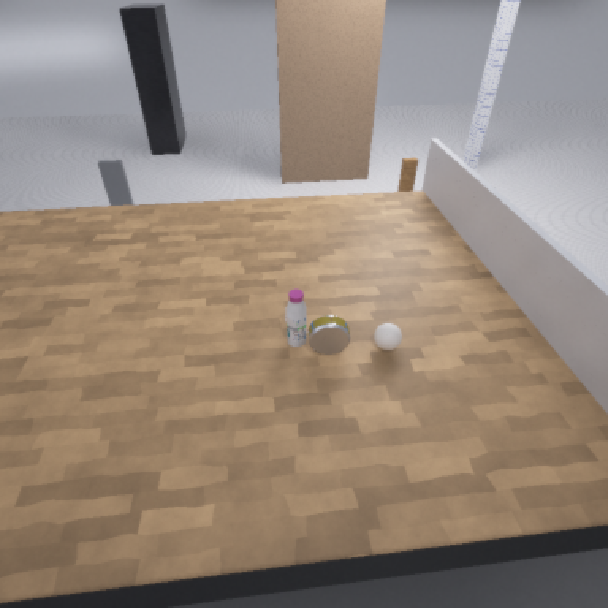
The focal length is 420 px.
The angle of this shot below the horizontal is 39°.
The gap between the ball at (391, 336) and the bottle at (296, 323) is 14.4 centimetres.
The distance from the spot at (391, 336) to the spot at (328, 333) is 13.1 centimetres.
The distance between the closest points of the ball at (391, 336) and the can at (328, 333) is 5.5 centimetres.
